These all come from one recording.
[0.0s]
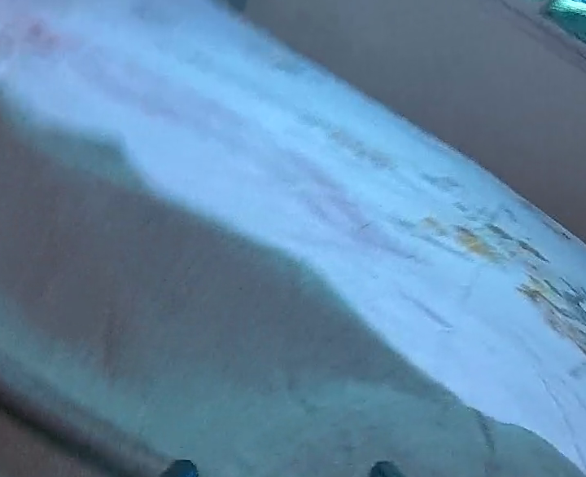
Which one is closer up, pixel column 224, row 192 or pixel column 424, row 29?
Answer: pixel column 224, row 192
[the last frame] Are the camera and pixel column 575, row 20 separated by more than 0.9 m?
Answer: yes
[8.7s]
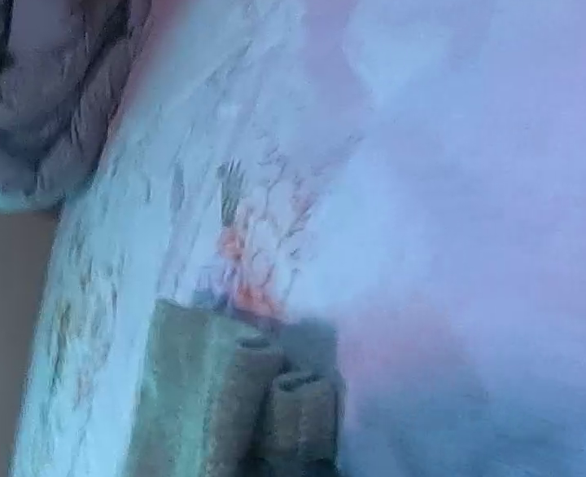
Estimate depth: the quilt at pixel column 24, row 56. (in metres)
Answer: 0.83 m
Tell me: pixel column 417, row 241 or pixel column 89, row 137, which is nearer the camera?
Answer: pixel column 417, row 241
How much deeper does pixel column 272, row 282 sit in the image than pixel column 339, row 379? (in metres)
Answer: 0.06 m
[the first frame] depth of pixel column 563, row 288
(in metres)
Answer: 0.77 m
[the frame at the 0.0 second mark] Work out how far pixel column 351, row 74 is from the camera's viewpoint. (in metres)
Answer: 1.77 m
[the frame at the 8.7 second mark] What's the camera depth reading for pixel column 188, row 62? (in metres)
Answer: 0.45 m
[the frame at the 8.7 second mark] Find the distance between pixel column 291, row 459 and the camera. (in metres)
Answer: 0.14 m
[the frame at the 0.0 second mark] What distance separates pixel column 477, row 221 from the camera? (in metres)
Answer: 0.81 m
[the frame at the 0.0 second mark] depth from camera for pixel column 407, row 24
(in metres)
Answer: 1.69 m
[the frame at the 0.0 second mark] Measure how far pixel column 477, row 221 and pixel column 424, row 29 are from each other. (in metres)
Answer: 1.06 m
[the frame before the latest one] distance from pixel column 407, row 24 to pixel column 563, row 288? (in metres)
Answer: 1.16 m
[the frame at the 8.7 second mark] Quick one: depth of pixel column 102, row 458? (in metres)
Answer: 0.38 m
